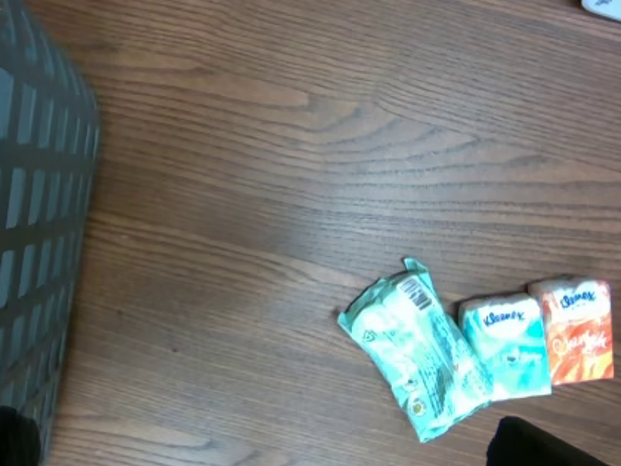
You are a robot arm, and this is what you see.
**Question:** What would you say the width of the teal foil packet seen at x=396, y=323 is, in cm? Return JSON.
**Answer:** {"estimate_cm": 6.6}

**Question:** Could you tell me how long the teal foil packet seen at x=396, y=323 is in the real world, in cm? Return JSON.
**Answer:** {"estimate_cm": 11.6}

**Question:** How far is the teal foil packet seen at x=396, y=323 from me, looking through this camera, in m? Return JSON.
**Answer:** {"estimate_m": 0.357}

